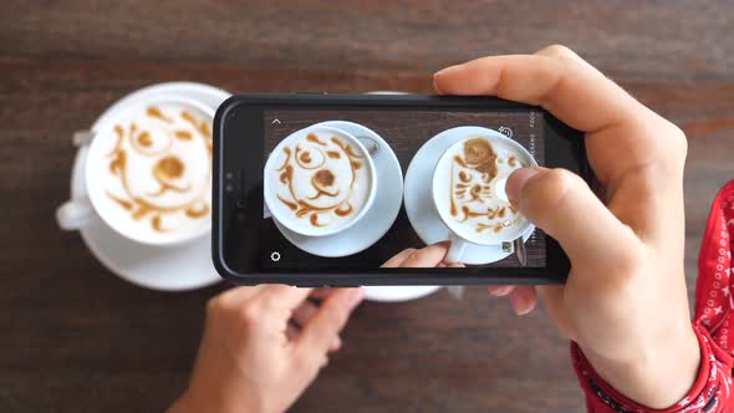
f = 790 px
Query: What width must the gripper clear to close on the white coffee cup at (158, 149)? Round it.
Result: 11 centimeters
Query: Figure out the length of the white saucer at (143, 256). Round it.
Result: 15 centimeters
